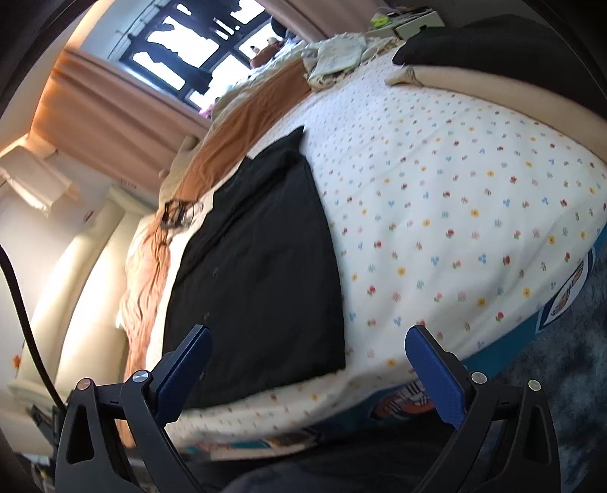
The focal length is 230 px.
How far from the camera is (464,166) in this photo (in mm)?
175

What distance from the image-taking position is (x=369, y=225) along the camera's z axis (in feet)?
0.740

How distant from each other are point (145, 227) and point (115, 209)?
40.9 centimetres

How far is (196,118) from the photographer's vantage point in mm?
1280

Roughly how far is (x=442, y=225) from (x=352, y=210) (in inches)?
4.26

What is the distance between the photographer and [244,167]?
643 mm

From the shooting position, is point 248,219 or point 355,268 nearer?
point 355,268

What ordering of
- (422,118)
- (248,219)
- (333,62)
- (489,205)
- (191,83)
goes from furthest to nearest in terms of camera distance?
(191,83), (333,62), (248,219), (422,118), (489,205)

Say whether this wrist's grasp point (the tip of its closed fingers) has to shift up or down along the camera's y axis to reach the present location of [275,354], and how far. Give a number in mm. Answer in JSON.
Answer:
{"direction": "down", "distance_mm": 55}

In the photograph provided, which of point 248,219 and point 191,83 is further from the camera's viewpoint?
point 191,83

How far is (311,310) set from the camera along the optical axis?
20.7 centimetres

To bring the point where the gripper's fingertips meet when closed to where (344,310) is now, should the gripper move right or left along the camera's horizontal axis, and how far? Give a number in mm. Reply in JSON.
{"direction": "right", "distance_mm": 31}

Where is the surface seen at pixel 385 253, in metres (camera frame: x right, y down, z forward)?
(0.069, -0.006, 0.198)

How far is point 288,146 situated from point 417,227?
390mm

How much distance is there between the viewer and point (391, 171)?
0.790ft

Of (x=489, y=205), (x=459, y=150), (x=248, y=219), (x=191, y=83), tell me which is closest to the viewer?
(x=489, y=205)

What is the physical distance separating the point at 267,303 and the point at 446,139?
11.05 inches

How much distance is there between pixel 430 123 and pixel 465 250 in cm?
18.9

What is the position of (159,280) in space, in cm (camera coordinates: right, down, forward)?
(-63.2, 9.0, 85.2)

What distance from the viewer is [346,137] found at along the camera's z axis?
348 mm

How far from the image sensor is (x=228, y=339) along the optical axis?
0.923 feet

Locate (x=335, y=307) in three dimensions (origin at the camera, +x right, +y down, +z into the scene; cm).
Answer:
(2.3, 4.1, 19.4)

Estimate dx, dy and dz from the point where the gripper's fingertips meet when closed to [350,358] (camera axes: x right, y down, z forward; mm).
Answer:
(34, 44, 48)

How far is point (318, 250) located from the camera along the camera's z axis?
0.243 m

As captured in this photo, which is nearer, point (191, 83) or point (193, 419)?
point (193, 419)

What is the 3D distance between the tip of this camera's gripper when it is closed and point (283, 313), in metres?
0.108
